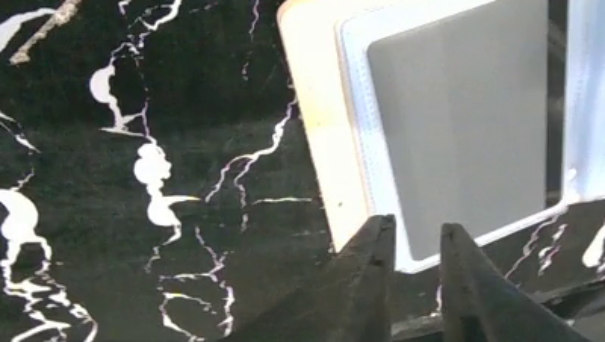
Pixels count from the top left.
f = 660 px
pixel (348, 176) range from camera: 18.4 centimeters
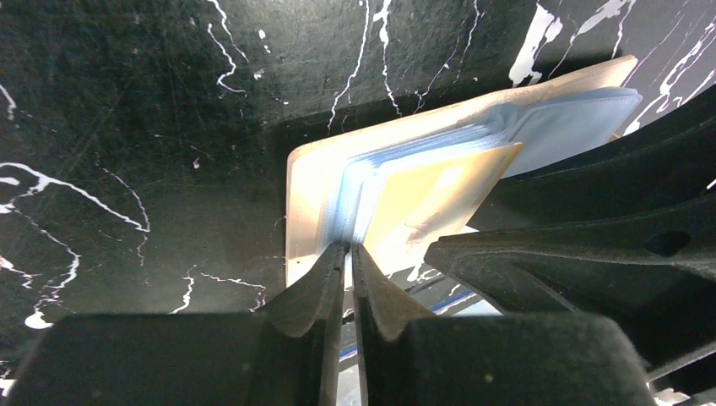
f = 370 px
pixel (419, 106) range from camera: 11.8 centimeters
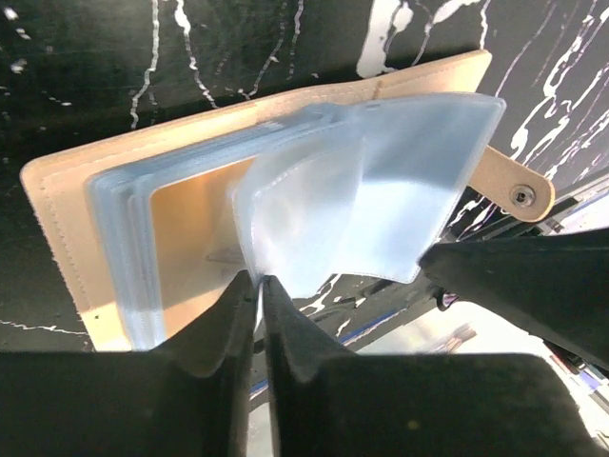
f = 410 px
pixel (92, 123) range from camera: 8.7 centimeters
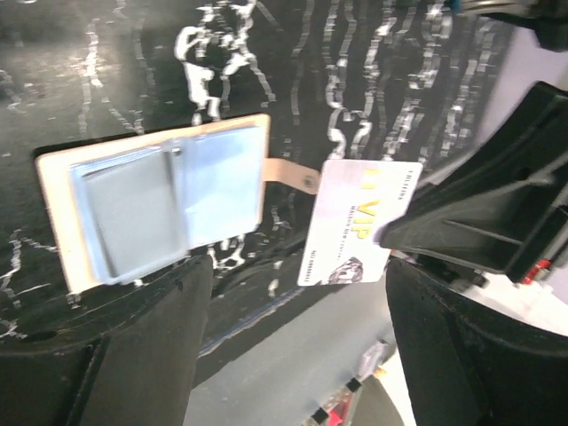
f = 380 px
pixel (519, 218) range from camera: 20.9 centimeters
